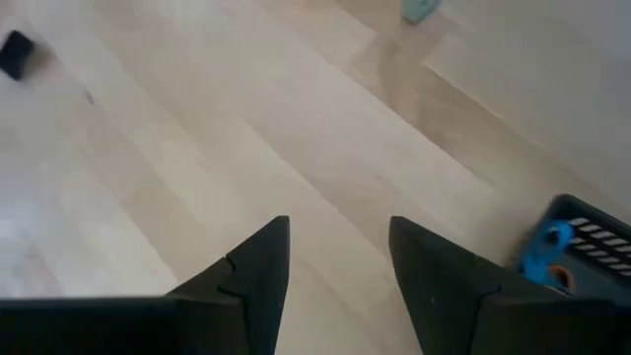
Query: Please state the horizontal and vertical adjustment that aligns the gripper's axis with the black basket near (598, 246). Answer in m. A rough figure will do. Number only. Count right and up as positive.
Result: [0.17, -0.05]
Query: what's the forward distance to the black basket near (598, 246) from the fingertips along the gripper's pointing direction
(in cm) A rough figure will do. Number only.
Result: 7
